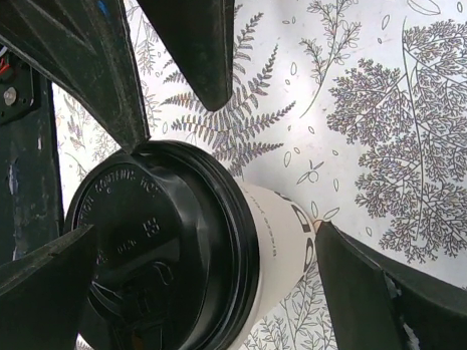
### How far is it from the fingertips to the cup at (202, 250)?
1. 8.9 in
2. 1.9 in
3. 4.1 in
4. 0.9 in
4.

